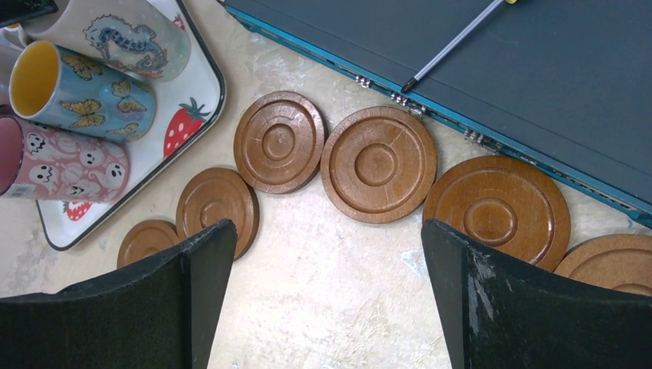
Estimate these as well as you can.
To bring the blue cup at (73, 95) to the brown ringed coaster at (379, 157), should the robot move it toward the left or the right side of the image?
Right
Down or up in the picture: which way must the brown ringed coaster at (379, 157) go to end up at the blue cup at (73, 95)?
Up
